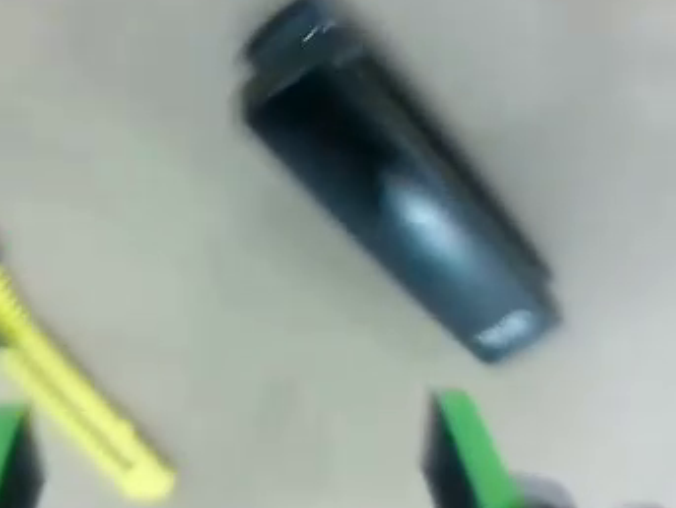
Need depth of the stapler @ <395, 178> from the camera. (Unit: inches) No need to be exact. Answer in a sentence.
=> Looking through the camera, the stapler @ <395, 178> is about 7 in away.
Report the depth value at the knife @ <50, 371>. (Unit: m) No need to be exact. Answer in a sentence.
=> From the lens, the knife @ <50, 371> is about 0.26 m away.
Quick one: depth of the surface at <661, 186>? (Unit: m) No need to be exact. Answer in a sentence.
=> Along the camera's viewing axis, the surface at <661, 186> is 0.22 m out.
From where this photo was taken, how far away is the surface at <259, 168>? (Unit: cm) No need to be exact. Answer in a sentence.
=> The depth of the surface at <259, 168> is 23 cm.
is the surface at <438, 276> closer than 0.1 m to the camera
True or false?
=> False.
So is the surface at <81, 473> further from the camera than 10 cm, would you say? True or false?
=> True.
